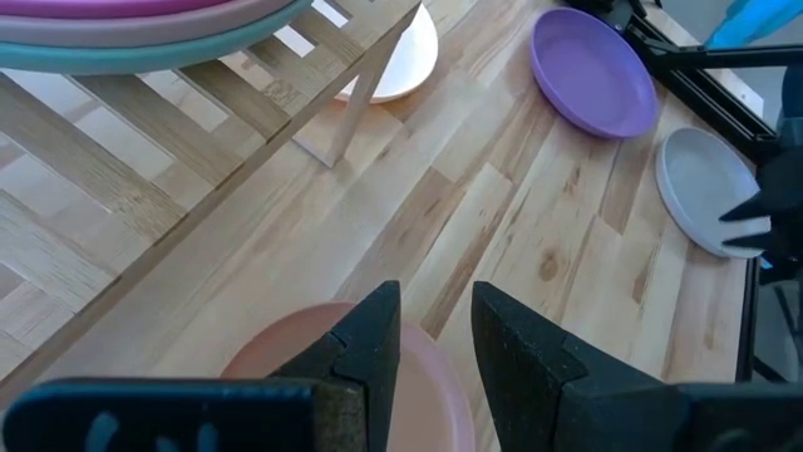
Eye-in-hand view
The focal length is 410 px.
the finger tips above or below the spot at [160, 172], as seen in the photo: below
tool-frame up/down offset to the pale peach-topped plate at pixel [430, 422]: 18.6cm down
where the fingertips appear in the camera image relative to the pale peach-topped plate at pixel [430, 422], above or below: above
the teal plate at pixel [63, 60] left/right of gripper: left
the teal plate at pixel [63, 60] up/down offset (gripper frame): 6.1cm up
